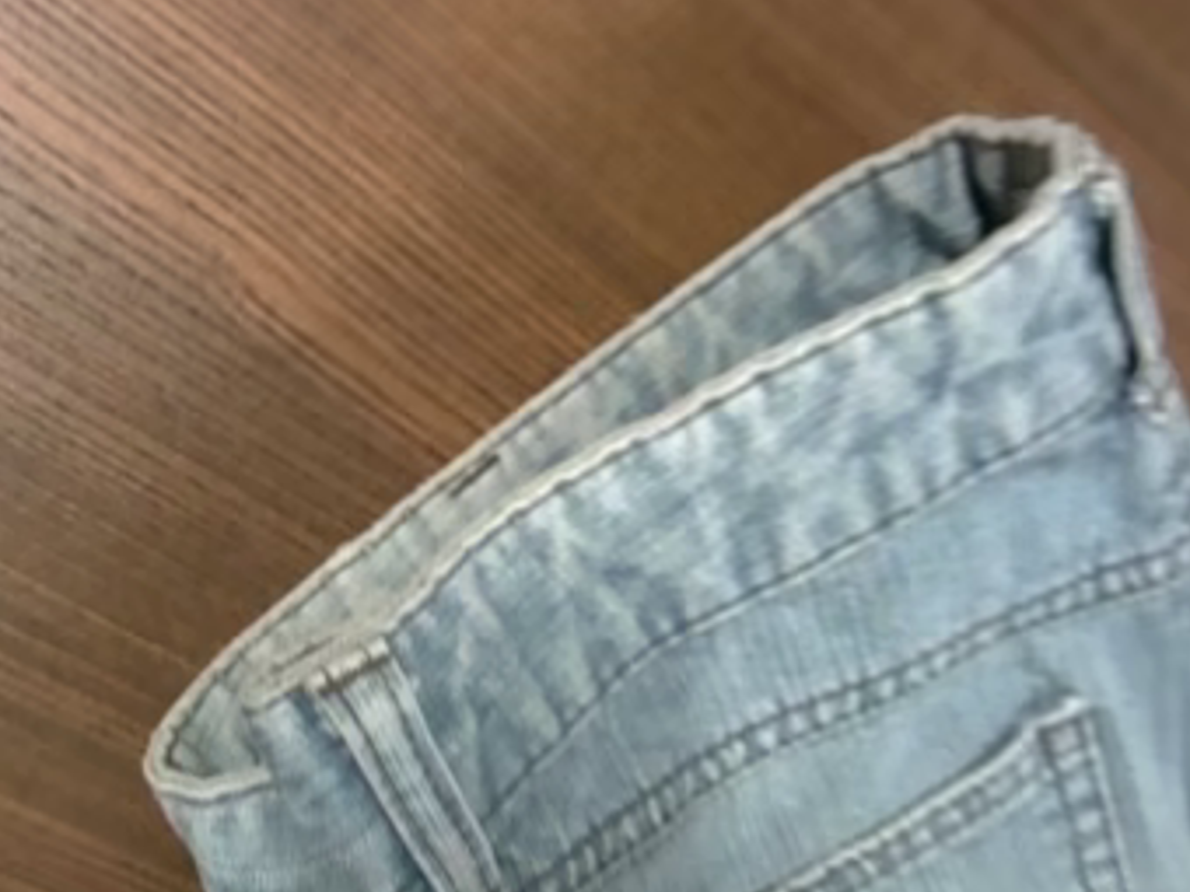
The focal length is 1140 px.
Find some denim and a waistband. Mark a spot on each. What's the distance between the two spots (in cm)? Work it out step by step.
Denim: at (799, 697), depth ≈ 21.7 cm
Waistband: at (946, 267), depth ≈ 20.9 cm
Gap in the image plane ≈ 8.4 cm
Depth gap = 21.7 - 20.9 = 0.8 cm
Straight-line distance = √(gap in the image plane² + depth gap²) = √(8.4² + 0.8²) = 8.4 cm
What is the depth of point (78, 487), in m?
0.198
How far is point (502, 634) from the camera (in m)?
0.195
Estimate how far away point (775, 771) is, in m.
0.218
